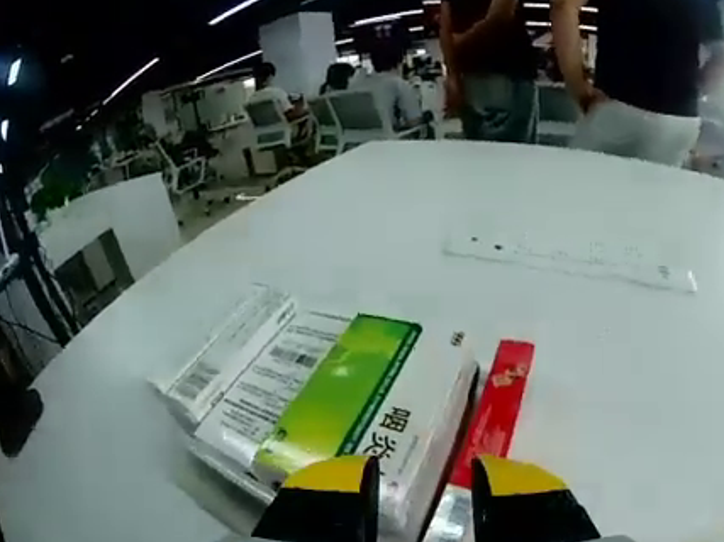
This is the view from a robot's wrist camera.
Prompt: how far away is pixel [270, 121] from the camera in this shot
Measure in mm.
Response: 3016 millimetres from the camera.

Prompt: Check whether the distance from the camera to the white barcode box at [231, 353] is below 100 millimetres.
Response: no

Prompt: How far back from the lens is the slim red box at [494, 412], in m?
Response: Its depth is about 0.166 metres.

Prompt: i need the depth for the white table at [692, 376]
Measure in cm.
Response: It's roughly 18.2 centimetres from the lens.

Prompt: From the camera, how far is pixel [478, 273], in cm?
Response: About 35.7 centimetres.

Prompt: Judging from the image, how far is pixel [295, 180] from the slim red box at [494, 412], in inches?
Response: 28.8 inches or so.

